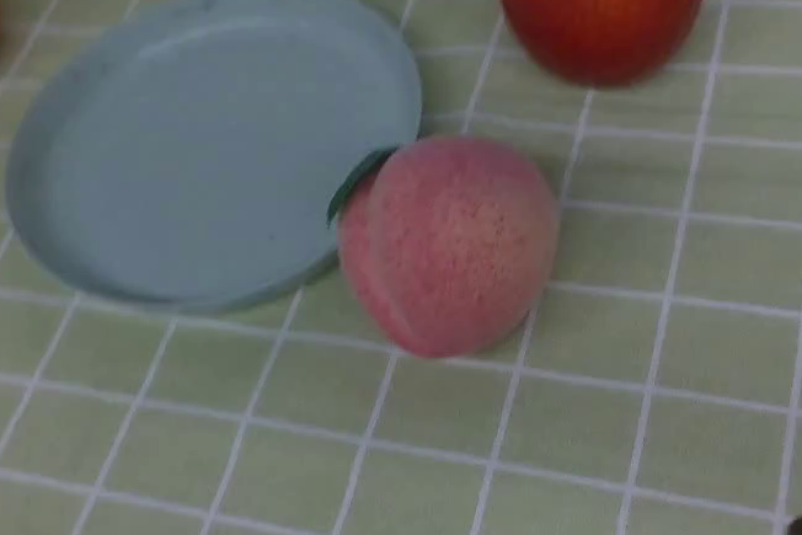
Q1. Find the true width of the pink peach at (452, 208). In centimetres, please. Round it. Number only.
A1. 8

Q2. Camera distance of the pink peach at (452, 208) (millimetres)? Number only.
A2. 363

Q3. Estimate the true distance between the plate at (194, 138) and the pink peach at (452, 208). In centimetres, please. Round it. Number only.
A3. 18

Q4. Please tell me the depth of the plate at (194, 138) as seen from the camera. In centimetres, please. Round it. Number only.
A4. 50

